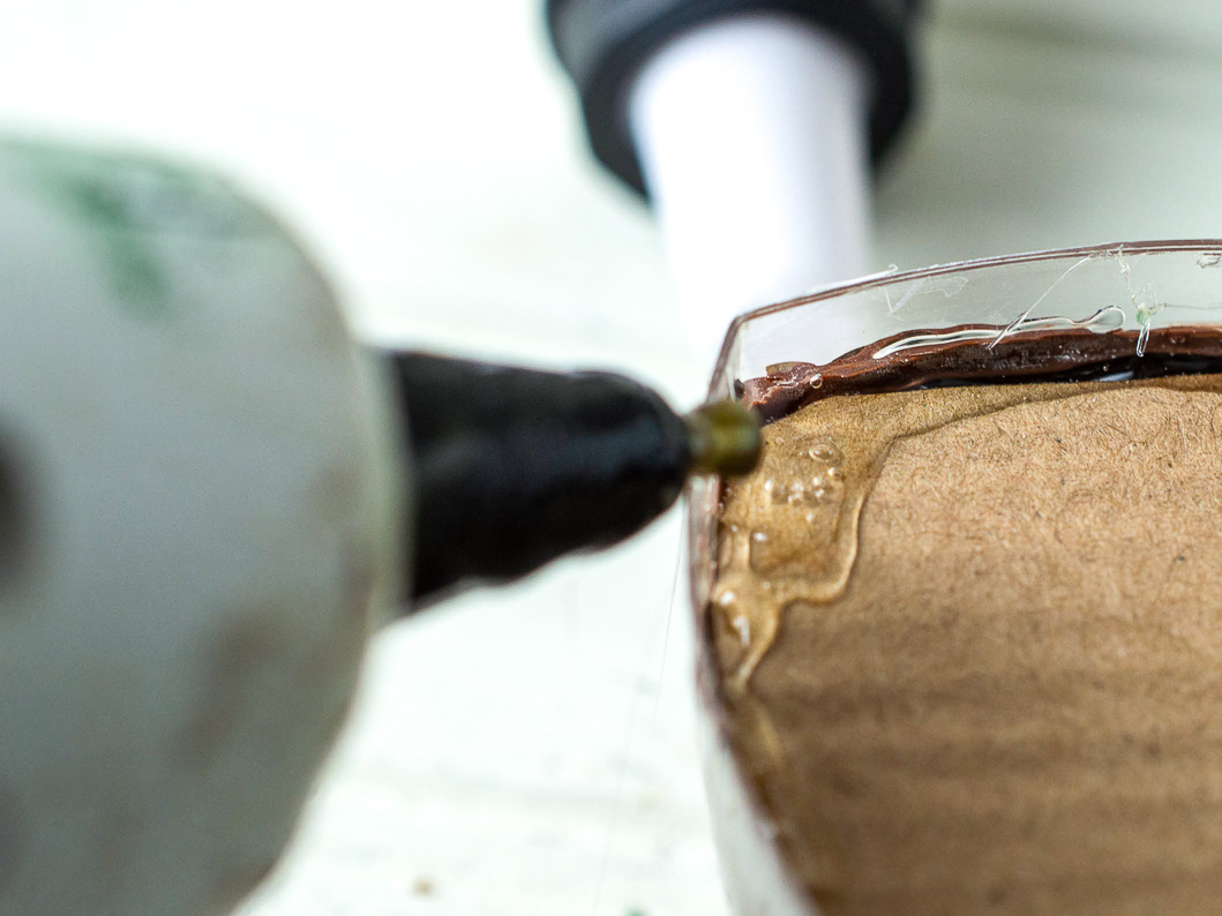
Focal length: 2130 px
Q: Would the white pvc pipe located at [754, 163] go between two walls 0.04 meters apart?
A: yes
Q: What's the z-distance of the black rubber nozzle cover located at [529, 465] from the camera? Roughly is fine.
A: 0.14 meters
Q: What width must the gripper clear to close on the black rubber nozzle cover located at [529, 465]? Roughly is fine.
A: 0.02 meters
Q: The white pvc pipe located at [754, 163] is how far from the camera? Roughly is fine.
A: 0.22 meters
